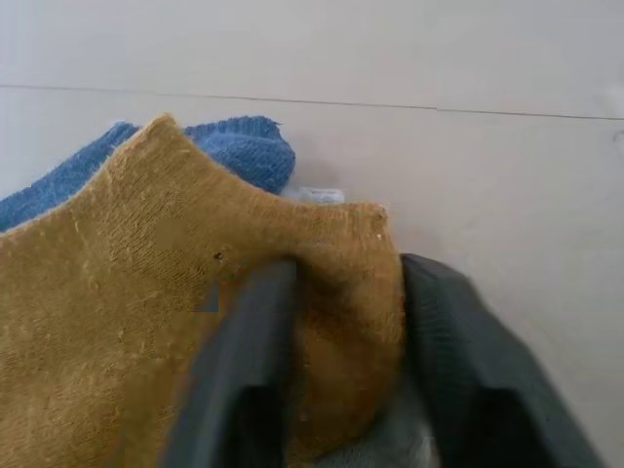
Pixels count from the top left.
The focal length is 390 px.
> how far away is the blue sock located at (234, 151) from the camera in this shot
Depth: 12.2 cm.
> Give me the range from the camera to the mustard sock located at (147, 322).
Approximately 8.8 cm.
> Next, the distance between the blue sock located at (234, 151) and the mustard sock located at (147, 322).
Roughly 6.0 cm.
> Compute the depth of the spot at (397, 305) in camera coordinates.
Roughly 8.1 cm.
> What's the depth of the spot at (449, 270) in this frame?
Estimated at 7.8 cm.
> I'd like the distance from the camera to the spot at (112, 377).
Maybe 8.4 cm.
